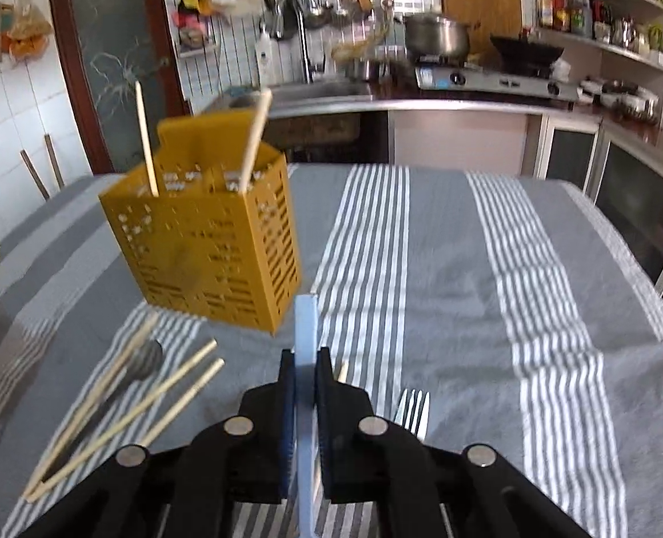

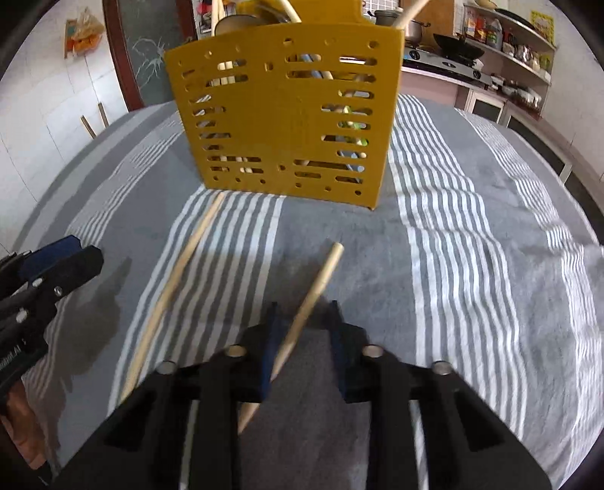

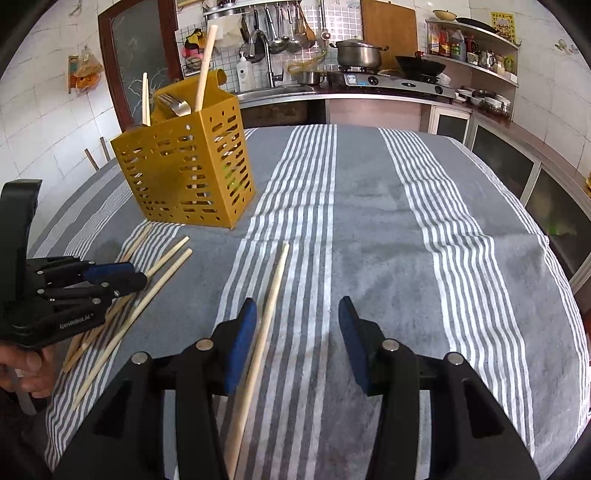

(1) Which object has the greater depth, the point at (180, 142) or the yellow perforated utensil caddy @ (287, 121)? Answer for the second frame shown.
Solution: The point at (180, 142) is further away.
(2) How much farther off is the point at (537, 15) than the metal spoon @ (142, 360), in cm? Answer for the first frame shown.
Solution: 89.8 cm.
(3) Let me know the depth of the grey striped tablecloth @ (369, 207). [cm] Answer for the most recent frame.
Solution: I'd say 23.9 cm.
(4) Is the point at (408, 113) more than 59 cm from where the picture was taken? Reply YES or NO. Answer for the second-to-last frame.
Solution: NO
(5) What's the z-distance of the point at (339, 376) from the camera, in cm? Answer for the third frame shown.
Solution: That's 12.7 cm.
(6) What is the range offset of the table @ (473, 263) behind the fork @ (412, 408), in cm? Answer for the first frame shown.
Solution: Roughly 11.7 cm.
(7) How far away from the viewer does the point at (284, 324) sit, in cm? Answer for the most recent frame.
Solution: I'd estimate 15.8 cm.
